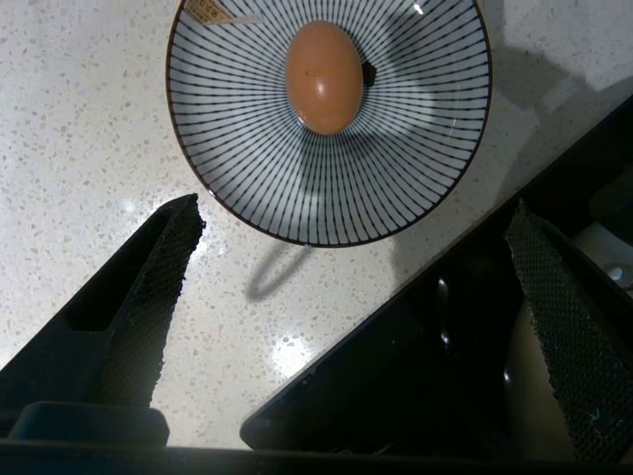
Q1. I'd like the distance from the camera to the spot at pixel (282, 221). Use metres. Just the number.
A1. 0.254

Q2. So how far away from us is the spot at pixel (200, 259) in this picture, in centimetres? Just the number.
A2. 27.7

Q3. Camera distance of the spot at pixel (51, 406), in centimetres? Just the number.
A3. 5.8

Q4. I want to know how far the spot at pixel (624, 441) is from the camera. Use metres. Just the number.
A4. 0.075

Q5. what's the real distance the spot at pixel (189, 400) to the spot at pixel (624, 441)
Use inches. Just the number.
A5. 10.9

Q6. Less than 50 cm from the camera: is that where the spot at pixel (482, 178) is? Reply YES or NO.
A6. YES

